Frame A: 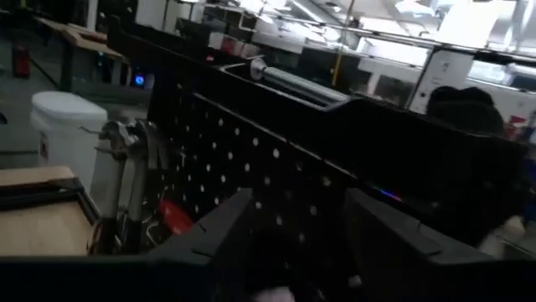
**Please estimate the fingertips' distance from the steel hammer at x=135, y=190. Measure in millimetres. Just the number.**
340

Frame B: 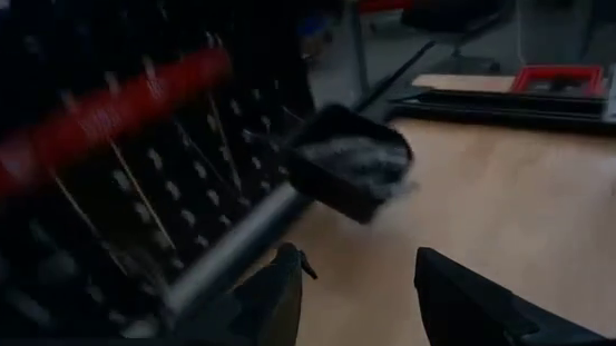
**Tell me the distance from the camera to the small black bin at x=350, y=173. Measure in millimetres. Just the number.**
340

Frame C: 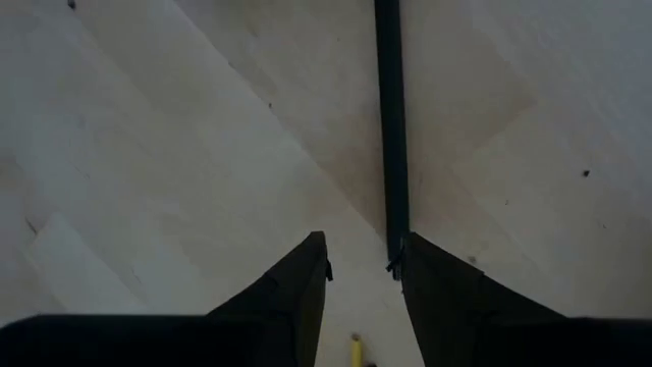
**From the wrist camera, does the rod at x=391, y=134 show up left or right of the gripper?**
right

